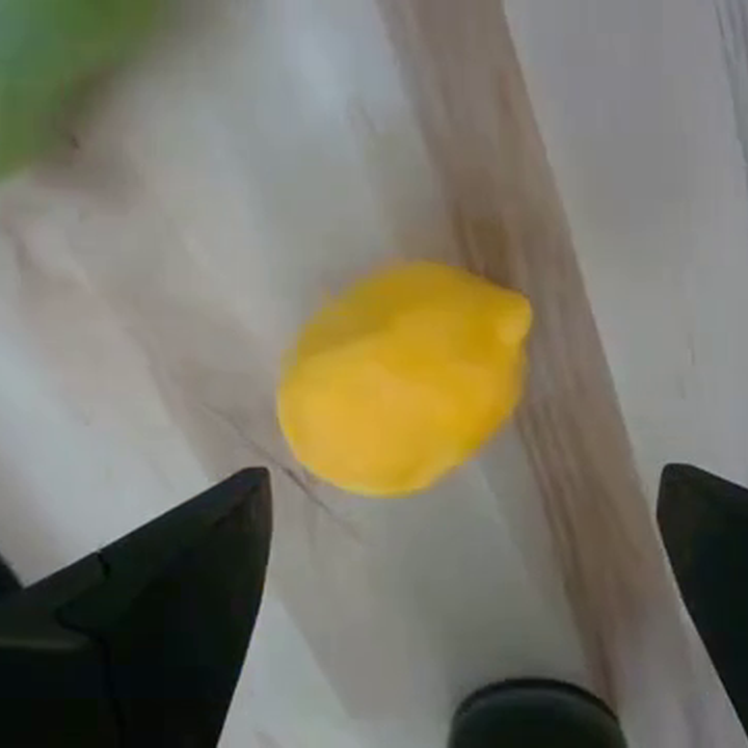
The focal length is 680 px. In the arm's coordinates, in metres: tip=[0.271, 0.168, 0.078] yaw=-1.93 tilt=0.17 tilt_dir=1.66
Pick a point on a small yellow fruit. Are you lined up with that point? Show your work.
Small yellow fruit: pixel (402, 379)
Going straight down, the gripper lands at: (479, 384)
Gap right in the picture: about -0.017 m
Gap up in the picture: about 0.001 m
Picture right, in the arm's axes = (cos(yaw), sin(yaw)) = (cos(-1.93), sin(-1.93)) = (-0.352, -0.936)
Picture up, in the arm's axes = (-sin(yaw), cos(yaw)) = (0.936, -0.352)
Move = gap right * picture right + gap up * picture up = -0.017 * (-0.352, -0.936) + 0.001 * (0.936, -0.352) = (0.007, 0.016) m
Goal = tip + move = (0.271, 0.168) + (0.007, 0.016) = (0.278, 0.184) m
Length of the move = sqrt(0.007^2 + 0.016^2) = 0.017 m
Lined up (within 0.02 m)? 0.017 < 0.02, so yes
